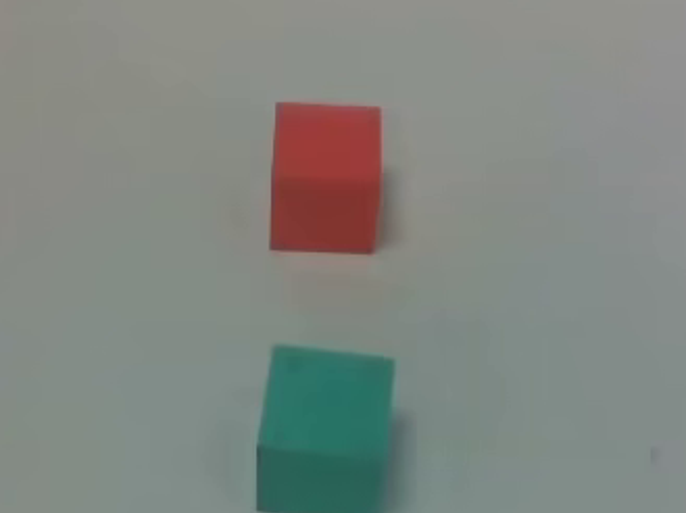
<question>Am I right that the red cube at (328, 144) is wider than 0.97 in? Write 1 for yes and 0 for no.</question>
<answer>1</answer>
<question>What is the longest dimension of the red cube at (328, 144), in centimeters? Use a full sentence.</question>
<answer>Along its longest axis, the red cube at (328, 144) measures 5.5 cm.</answer>
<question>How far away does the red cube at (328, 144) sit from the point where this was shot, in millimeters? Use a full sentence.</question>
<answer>In camera coordinates, the red cube at (328, 144) has a depth of 472 mm.</answer>
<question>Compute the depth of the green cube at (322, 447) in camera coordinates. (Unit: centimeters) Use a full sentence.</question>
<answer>The estimated depth of the green cube at (322, 447) from the camera is 38.5 cm.</answer>
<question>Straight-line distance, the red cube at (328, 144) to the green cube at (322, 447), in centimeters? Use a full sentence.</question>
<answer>From the red cube at (328, 144) to the green cube at (322, 447) it is 14.0 cm.</answer>
